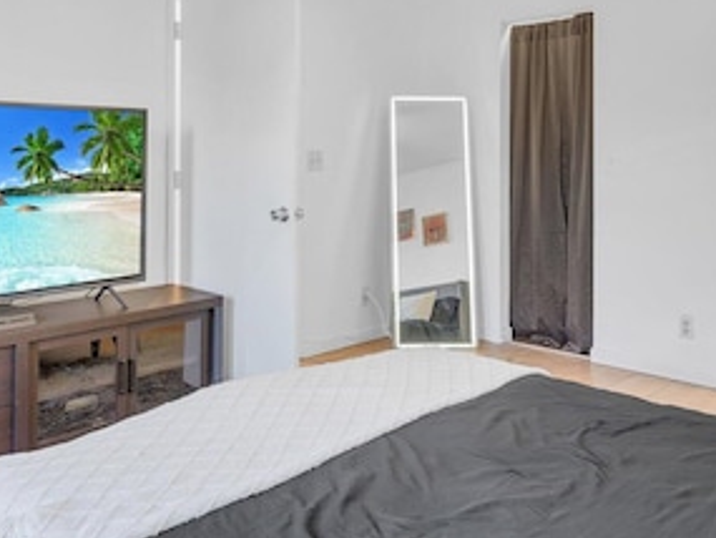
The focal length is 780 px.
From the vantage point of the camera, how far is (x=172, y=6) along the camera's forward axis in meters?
3.72

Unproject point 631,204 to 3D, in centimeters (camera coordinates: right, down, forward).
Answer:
(151, -37, 436)

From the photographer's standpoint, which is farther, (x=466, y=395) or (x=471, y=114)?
(x=471, y=114)

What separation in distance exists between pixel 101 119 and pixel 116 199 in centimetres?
36

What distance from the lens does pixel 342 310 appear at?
4.83 metres

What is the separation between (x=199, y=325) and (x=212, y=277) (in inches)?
12.5

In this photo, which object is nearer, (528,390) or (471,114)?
(528,390)

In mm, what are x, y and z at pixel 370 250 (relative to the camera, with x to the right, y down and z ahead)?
(70, -139, 4983)

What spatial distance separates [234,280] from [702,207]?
2435mm

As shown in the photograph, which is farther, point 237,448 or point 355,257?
point 355,257

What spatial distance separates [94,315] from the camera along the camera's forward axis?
3105mm

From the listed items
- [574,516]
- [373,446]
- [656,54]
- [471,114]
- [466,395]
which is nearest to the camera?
[574,516]

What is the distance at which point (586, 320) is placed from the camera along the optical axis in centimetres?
476

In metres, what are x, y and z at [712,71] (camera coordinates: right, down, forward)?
(1.82, -1.03, 3.98)

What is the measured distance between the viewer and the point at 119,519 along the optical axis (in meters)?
1.37

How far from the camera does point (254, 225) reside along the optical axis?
3.54m

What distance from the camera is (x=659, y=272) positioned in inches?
169

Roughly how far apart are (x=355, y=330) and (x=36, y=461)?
134 inches

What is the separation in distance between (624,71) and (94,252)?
298cm

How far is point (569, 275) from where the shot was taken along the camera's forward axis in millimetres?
4803

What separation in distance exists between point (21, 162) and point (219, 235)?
3.30 ft

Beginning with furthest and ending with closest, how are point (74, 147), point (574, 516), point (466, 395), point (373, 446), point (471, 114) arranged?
point (471, 114) > point (74, 147) > point (466, 395) > point (373, 446) > point (574, 516)

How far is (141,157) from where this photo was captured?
3.49m
